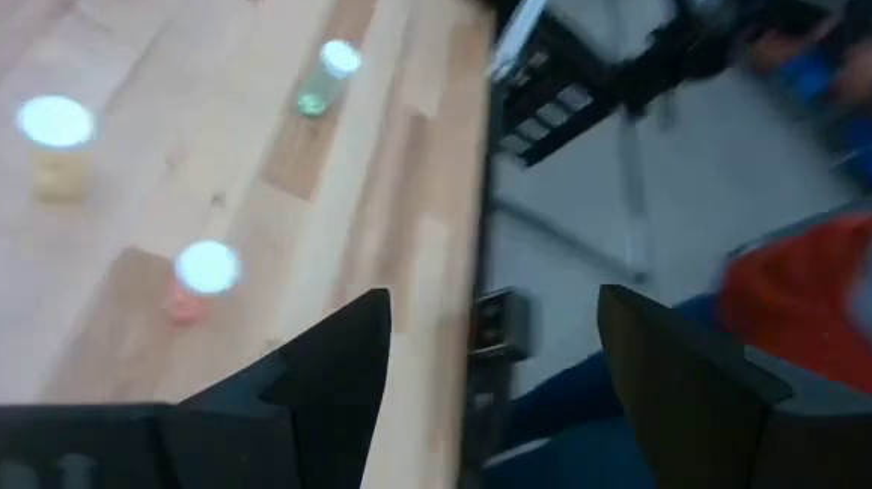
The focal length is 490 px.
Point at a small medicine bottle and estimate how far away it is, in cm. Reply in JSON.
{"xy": [207, 262], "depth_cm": 23.1}
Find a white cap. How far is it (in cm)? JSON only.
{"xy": [56, 122], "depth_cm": 21.6}
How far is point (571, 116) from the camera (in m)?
0.73
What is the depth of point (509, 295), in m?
0.36
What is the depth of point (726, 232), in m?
2.82
